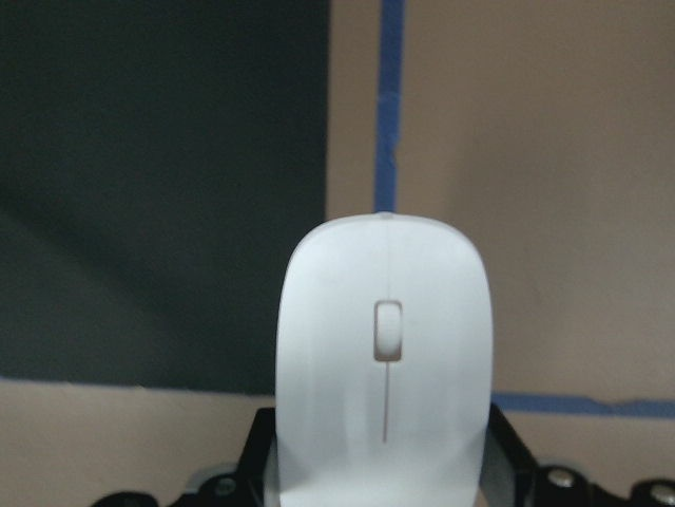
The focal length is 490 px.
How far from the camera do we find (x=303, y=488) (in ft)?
0.45

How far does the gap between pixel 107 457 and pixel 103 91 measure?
17.6cm

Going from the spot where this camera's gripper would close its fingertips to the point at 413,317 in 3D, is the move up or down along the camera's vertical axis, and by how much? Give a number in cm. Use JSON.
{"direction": "up", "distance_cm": 4.0}

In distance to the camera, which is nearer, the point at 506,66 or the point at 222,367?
the point at 506,66

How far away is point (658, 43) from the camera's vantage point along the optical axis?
0.20 meters

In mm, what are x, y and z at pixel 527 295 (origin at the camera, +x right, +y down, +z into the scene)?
(86, 19, 224)

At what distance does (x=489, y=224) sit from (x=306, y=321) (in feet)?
0.39

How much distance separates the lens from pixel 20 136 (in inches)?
8.30

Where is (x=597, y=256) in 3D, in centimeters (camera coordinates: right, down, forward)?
(11.5, 0.1, 22.0)

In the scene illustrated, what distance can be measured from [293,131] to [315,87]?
0.02 m

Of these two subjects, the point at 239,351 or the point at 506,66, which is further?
the point at 239,351

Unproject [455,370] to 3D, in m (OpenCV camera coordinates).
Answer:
(0.032, 0.032, 0.134)

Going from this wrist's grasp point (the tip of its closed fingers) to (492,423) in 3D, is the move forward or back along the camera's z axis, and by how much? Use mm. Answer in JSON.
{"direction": "back", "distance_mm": 21}

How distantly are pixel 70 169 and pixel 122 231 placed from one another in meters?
0.03

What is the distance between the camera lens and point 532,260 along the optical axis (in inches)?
8.68

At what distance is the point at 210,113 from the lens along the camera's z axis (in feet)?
0.68

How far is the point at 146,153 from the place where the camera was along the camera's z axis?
0.21 meters

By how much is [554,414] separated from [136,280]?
20.7 cm

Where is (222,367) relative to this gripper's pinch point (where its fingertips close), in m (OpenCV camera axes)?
(-0.068, -0.004, 0.073)

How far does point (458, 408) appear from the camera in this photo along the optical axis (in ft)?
0.44

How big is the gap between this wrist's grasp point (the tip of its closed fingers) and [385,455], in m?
0.02

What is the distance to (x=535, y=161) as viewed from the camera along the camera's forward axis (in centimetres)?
21.2

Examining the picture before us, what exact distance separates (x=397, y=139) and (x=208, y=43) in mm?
88

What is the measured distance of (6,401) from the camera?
0.788ft
